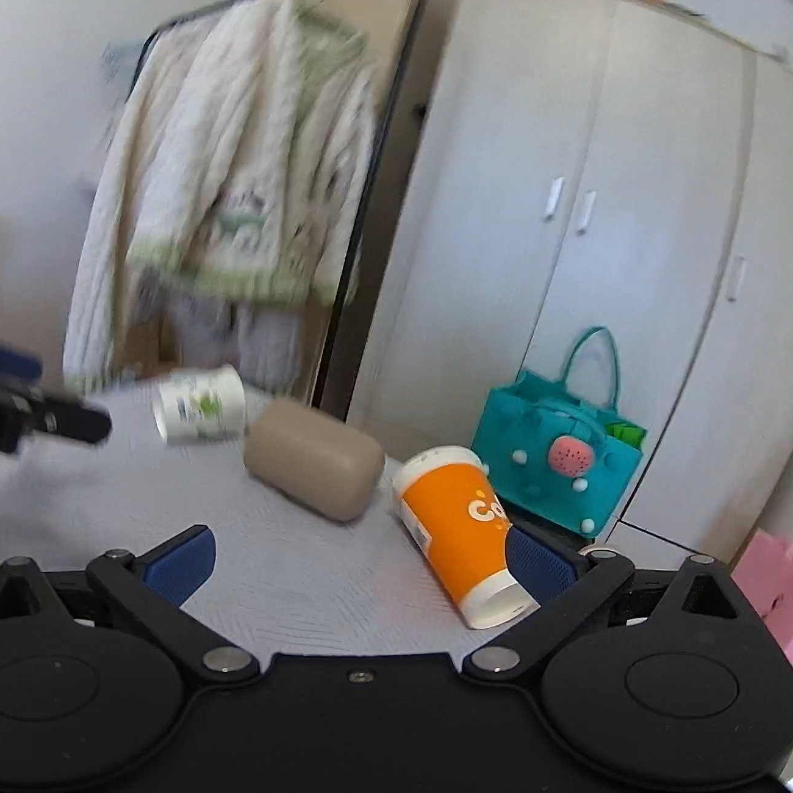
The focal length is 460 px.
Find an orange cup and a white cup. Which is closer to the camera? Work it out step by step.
Orange cup: pixel (460, 524), depth ~ 32.0 cm
White cup: pixel (200, 404), depth ~ 40.7 cm
Depths: 32.0 < 40.7
Answer: orange cup
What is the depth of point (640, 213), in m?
0.710
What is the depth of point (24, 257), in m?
1.069
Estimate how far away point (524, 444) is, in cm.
75.5
